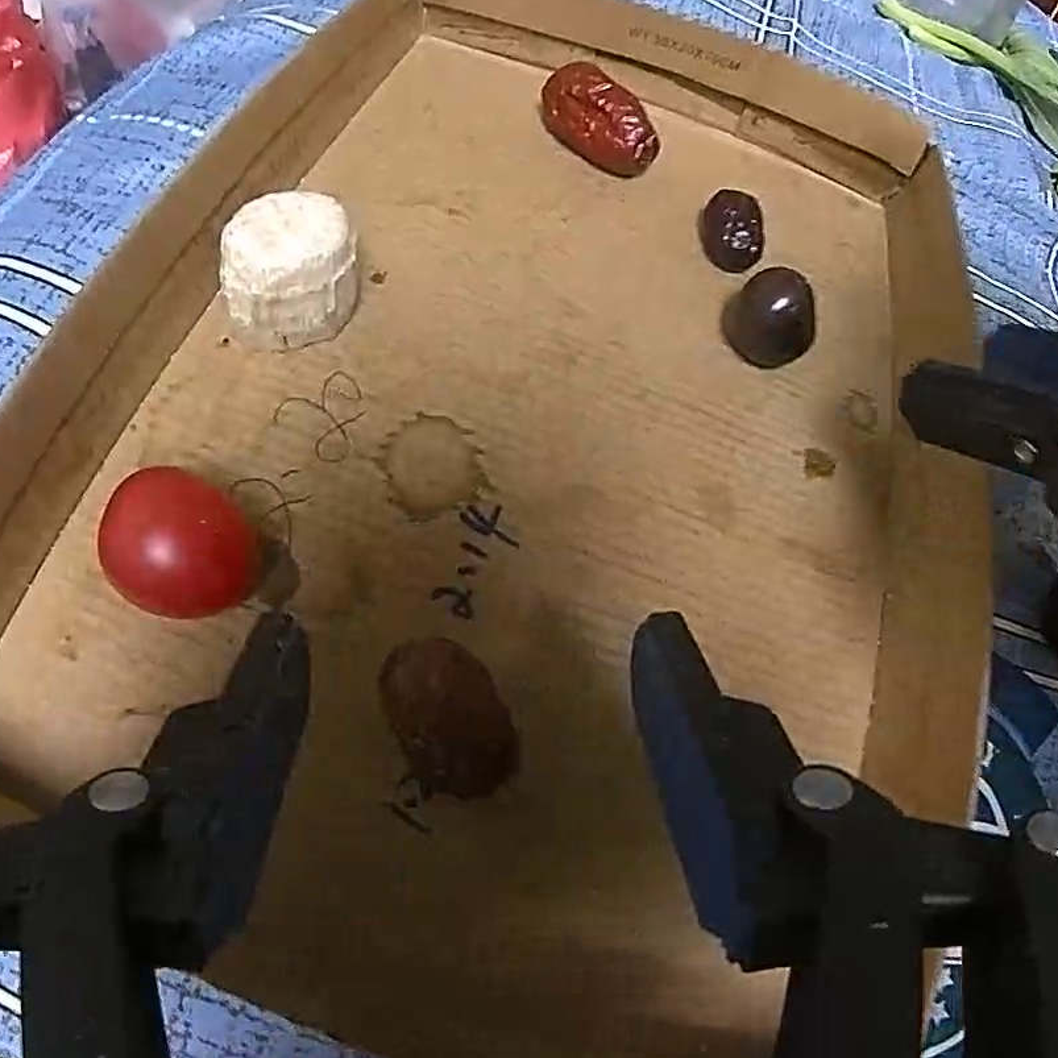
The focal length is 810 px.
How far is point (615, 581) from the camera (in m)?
0.177
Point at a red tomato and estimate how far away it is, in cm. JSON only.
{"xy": [177, 542], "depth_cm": 14.2}
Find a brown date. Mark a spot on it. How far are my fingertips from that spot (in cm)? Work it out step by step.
Where the fingertips would meet: at (471, 630), depth ~ 13.1 cm
Brown date: at (448, 720), depth ~ 14.0 cm
Ahead = object depth - fingertip depth = 14.0 - 13.1 = 0.9 cm
Right of the fingertips ~ -0.4 cm
Down from the fingertips ~ 2.0 cm
Total distance = sqrt(ahead**2 + right**2 + down**2) = sqrt(0.9**2 + (-0.4)**2 + 2.0**2) = 2.2 cm
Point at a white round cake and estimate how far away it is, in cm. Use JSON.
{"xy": [287, 270], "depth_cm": 17.7}
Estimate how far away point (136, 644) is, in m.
0.154
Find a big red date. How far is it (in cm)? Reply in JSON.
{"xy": [601, 116], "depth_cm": 24.4}
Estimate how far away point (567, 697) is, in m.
0.161
